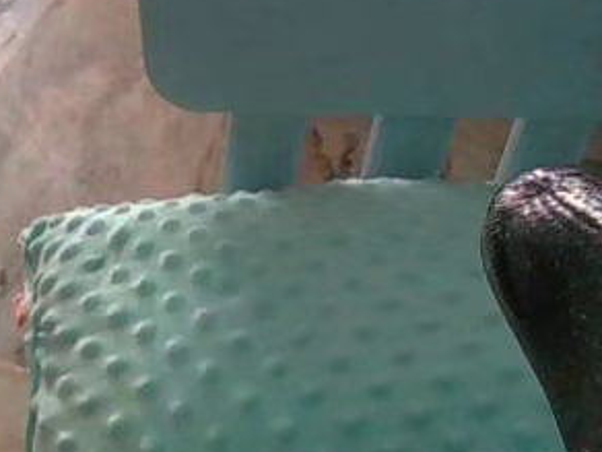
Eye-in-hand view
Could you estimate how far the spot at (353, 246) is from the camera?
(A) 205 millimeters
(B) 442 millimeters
B
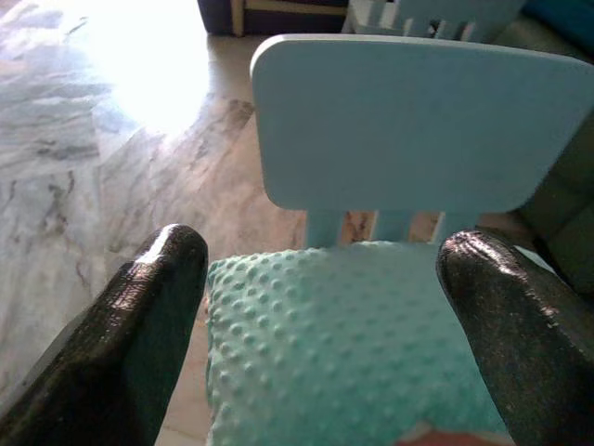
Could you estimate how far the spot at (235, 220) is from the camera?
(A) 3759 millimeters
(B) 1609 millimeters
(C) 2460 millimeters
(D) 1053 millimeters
D
